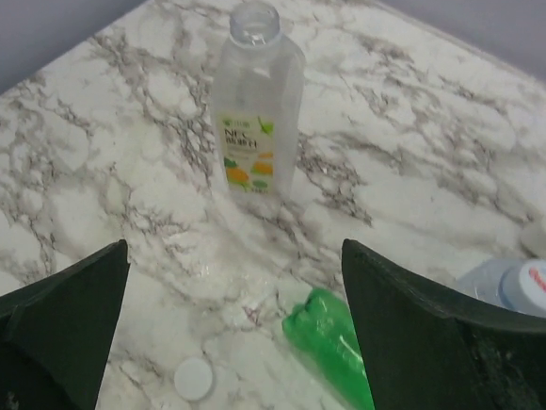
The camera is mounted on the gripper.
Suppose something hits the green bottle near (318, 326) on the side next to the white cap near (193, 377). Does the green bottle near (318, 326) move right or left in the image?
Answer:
Right
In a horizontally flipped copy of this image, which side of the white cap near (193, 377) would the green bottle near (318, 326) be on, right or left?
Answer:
Left
